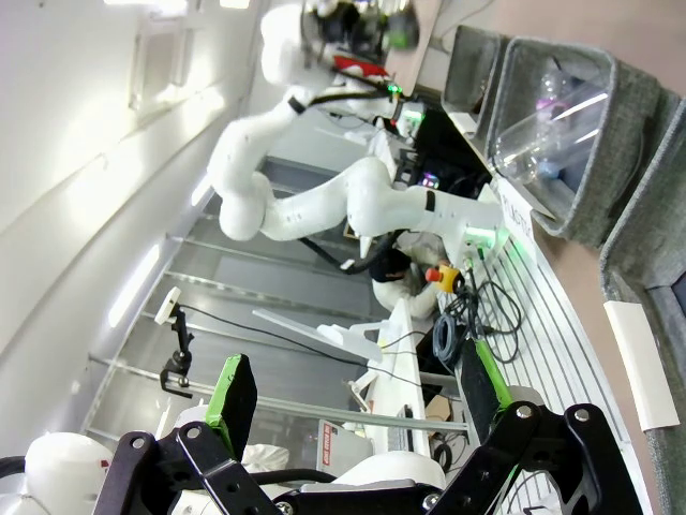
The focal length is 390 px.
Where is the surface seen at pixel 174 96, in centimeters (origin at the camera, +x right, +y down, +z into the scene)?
(-151.3, -151.8, 305.2)

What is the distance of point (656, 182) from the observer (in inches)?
9.93

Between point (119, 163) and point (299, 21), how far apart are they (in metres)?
2.467

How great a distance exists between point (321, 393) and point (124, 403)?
6.087 ft

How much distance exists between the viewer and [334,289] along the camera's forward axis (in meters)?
4.758

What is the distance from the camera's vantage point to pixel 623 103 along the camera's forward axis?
294 mm

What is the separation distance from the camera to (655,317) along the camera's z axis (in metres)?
0.294

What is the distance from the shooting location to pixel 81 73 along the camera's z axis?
1705mm

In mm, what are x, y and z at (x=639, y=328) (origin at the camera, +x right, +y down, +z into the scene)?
(260, 55, 270)

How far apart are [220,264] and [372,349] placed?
3.551 meters

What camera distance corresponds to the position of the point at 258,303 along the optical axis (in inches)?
165.69

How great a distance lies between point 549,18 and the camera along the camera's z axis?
0.575 meters

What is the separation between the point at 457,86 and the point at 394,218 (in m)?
0.367

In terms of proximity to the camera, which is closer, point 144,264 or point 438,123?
point 438,123

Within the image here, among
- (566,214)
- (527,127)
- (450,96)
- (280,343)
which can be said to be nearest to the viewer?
(566,214)

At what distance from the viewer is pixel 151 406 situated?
2881 mm

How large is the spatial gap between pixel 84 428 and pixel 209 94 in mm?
3539

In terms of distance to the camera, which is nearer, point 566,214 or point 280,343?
point 566,214

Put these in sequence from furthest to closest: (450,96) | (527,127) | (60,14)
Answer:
(60,14), (450,96), (527,127)

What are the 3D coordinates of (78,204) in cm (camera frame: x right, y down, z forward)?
(-172.3, -40.0, 212.2)

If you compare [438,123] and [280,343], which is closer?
[438,123]

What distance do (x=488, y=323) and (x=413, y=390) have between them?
290mm

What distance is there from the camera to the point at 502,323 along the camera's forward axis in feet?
2.824
